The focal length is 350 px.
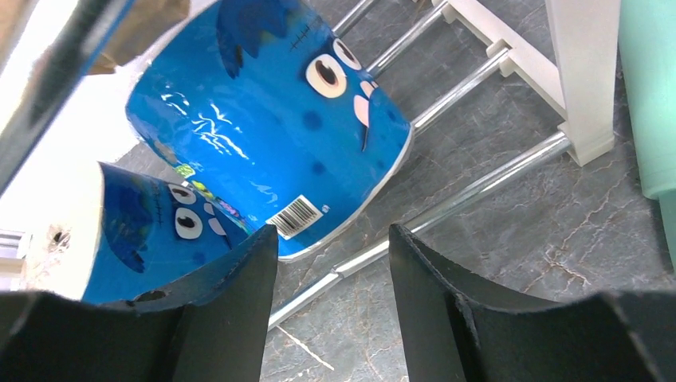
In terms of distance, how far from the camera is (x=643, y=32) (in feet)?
0.473

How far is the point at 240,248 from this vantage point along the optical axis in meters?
0.111

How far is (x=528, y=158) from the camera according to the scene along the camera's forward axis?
0.175 metres

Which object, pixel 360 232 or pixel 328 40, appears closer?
pixel 328 40

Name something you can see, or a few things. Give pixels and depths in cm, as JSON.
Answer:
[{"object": "chrome rod", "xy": [446, 207], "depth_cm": 20.1}]

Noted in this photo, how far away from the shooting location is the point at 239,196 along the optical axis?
0.163 meters

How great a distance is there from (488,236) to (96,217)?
207 mm

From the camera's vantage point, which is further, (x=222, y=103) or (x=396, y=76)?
(x=396, y=76)

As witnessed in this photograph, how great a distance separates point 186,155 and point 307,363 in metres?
0.159

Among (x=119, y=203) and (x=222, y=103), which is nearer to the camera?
(x=222, y=103)

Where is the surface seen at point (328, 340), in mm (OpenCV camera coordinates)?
(-5, 97, 226)

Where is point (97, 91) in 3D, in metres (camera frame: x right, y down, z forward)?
(-0.312, -0.131, 0.445)

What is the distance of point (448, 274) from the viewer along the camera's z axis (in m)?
0.089

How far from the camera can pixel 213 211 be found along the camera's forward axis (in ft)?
0.770

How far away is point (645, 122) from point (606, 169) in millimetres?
30

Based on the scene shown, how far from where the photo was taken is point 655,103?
136 millimetres

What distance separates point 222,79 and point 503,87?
16.0 cm

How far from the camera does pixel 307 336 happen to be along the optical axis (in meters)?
0.236
